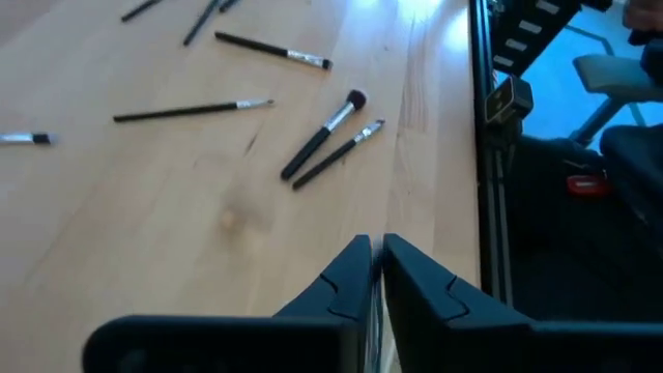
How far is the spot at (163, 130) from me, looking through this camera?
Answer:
29.5 centimeters
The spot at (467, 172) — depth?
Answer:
36.0 centimeters
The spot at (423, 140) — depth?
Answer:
36.8 centimeters
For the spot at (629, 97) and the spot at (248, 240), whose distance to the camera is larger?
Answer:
the spot at (629, 97)
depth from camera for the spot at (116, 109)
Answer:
29.4 centimeters
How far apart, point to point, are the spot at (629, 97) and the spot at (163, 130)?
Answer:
75.4 centimeters
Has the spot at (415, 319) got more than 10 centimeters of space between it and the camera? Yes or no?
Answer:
no
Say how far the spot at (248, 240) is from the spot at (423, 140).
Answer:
21.7 centimeters
